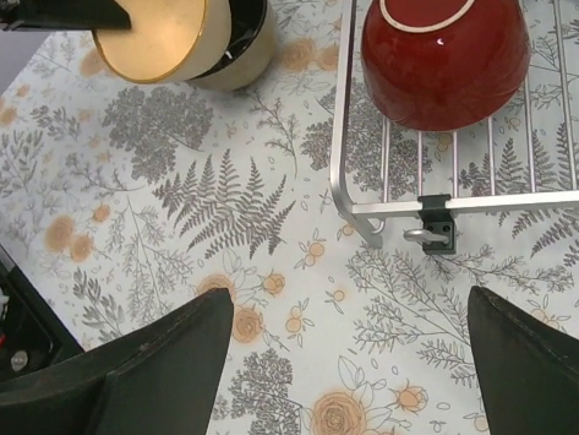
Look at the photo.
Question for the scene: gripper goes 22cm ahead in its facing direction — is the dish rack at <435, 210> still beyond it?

no

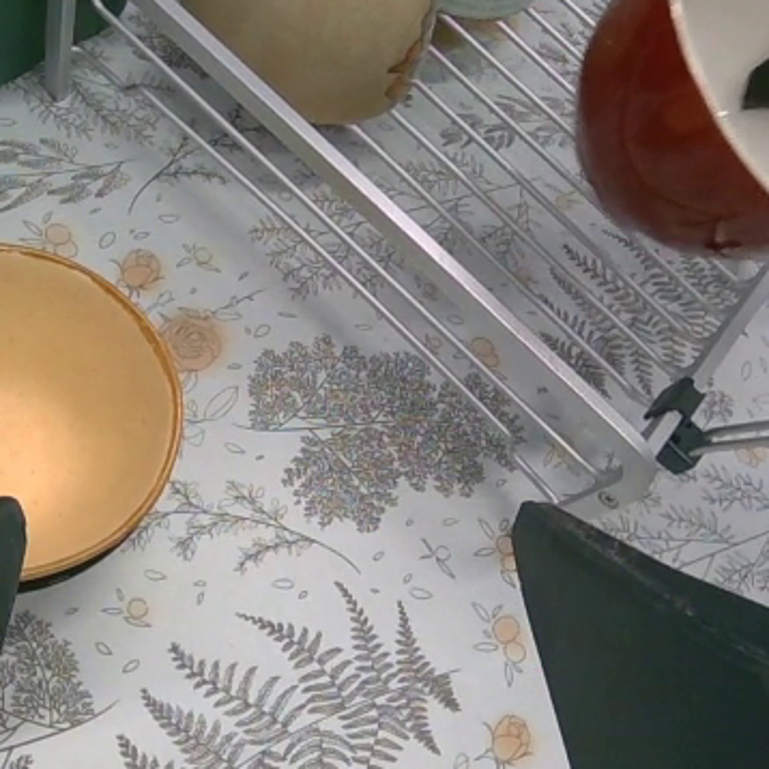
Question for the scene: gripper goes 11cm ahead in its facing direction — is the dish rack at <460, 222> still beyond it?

yes

